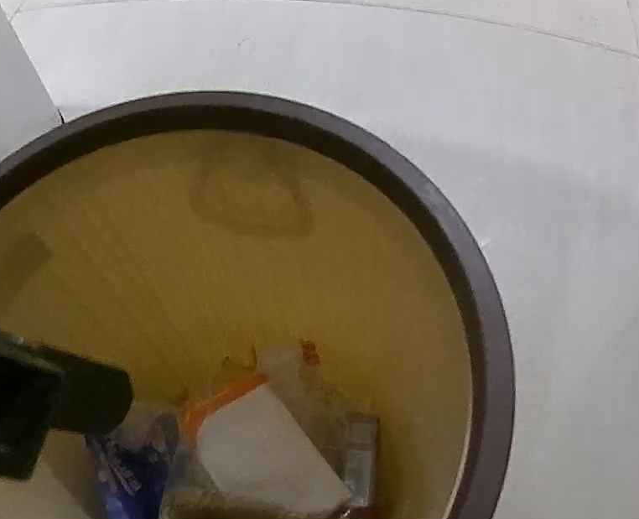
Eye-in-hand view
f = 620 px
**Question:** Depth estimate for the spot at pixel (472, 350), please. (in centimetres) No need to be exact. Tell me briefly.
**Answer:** Its depth is about 20cm.

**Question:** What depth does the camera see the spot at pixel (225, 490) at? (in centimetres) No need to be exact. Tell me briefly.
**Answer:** Depth: 33cm.

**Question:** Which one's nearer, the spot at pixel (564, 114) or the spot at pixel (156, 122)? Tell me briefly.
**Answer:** Pretty sure it's the spot at pixel (156, 122).

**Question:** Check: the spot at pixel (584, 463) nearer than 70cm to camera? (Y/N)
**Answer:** Y

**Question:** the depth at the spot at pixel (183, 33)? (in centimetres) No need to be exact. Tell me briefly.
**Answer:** It's roughly 67cm from the lens.

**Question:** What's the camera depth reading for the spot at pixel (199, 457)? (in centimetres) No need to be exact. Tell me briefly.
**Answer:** Close to 34cm.

